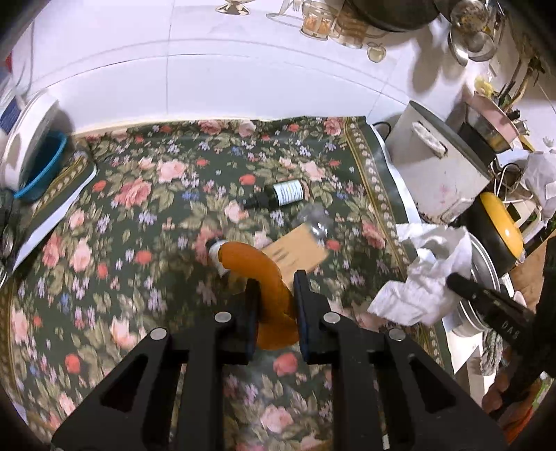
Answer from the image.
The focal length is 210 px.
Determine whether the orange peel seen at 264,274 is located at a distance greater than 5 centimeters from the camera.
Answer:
Yep
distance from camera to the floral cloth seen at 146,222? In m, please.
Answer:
~0.249 meters
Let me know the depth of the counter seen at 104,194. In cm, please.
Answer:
~25.1 centimeters
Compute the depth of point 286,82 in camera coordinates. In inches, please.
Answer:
~13.1 inches
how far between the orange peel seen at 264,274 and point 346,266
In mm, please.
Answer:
~226 millimeters
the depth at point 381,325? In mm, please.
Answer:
~247 millimeters
